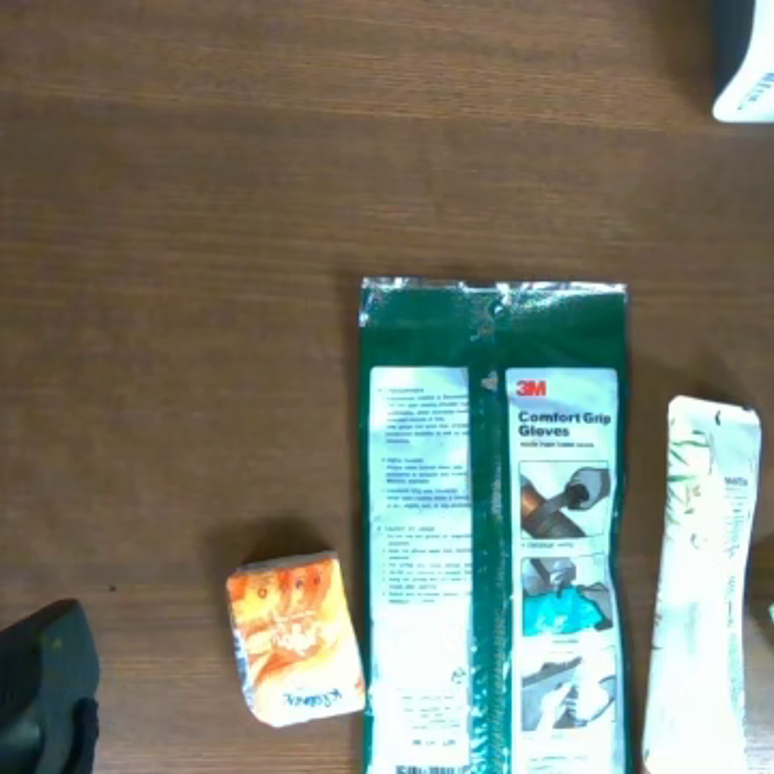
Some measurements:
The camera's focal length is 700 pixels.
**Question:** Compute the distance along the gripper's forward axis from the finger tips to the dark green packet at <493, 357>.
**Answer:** 26.5 centimetres

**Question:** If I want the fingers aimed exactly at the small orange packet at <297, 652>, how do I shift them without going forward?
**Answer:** left 6.9 centimetres, down 18.3 centimetres

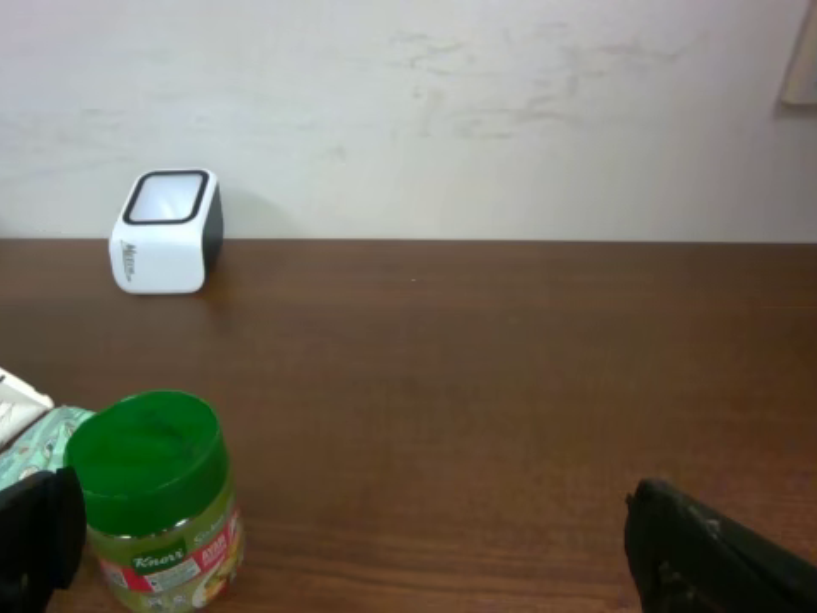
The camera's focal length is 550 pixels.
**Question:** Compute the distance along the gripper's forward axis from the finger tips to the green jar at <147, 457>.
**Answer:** 10.9 centimetres

